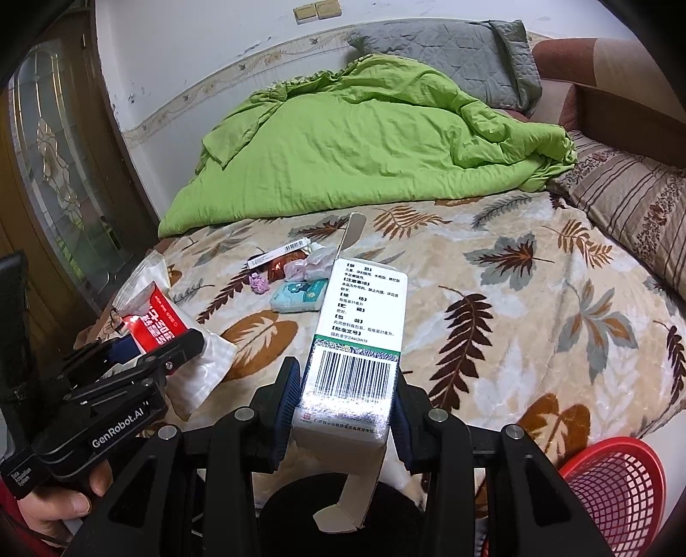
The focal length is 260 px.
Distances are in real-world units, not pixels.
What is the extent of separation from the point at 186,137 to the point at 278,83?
57.5 cm

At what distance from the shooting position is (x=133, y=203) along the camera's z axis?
3.047 feet

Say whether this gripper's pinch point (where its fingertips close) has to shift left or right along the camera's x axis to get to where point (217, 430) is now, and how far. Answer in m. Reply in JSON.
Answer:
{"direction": "left", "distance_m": 0.039}

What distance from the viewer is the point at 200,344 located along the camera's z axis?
0.539 feet

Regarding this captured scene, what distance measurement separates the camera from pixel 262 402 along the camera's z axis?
3.41 inches

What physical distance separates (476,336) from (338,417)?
8.78 inches

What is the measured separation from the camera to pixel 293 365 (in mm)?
112

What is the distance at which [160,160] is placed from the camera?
952 millimetres

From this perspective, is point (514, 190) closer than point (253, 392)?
No

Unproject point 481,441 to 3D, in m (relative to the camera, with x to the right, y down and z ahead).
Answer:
(0.045, 0.046, 0.065)

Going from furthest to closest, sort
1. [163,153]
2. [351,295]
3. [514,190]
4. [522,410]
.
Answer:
1. [163,153]
2. [514,190]
3. [522,410]
4. [351,295]

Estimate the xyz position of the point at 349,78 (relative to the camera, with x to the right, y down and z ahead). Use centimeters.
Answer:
(3.6, -72.7, 65.8)

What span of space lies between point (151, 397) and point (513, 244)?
1.589ft

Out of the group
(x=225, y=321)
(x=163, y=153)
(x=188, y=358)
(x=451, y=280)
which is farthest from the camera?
(x=163, y=153)

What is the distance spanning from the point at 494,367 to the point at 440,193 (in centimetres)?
43.9

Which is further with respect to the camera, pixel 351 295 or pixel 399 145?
pixel 399 145

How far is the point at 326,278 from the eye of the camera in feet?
1.219

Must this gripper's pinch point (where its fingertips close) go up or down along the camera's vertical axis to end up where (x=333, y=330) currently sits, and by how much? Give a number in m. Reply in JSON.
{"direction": "up", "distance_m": 0.023}

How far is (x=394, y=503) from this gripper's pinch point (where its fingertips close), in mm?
138

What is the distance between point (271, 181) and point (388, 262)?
426mm

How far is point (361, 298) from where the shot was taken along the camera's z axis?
109 mm

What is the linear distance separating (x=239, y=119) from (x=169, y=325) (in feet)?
2.621

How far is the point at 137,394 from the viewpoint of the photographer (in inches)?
3.54

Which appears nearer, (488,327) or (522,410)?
(522,410)

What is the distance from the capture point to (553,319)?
23.3 cm

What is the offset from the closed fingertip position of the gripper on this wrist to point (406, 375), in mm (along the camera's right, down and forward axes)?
(65, 41, 114)

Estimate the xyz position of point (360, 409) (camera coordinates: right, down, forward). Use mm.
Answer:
(8, 42, 89)
